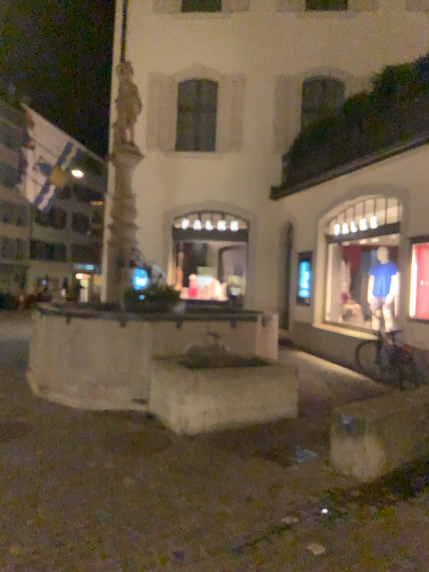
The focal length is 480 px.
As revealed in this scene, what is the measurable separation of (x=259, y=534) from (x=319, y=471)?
3.61ft

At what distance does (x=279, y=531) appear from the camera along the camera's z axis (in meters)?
2.98

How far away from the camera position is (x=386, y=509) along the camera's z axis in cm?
330

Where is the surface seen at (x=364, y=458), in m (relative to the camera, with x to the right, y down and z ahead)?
(1.17, 1.39, 3.76)

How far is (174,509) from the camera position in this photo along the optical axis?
3244 millimetres

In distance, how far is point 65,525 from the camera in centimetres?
303

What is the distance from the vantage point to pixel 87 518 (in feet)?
10.2

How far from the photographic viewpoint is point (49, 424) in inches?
184

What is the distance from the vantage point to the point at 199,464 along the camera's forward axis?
4.00 metres

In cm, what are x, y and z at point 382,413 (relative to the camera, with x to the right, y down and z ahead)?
(137, 109, 394)

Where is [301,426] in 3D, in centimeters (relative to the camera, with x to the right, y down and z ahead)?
(89, 149, 490)

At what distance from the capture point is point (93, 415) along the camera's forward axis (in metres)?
4.93

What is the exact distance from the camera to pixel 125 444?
432 centimetres

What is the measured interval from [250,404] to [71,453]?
1.82 metres

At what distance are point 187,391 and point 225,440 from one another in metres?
0.60
